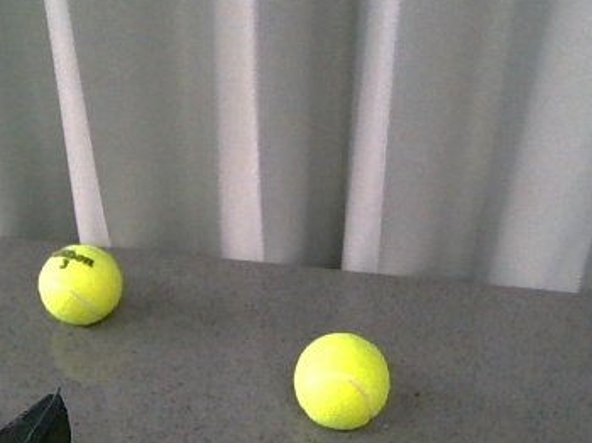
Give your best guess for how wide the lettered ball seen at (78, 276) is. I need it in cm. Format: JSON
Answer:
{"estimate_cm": 6.7}
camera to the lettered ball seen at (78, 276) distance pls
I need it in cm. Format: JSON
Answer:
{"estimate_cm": 55.4}
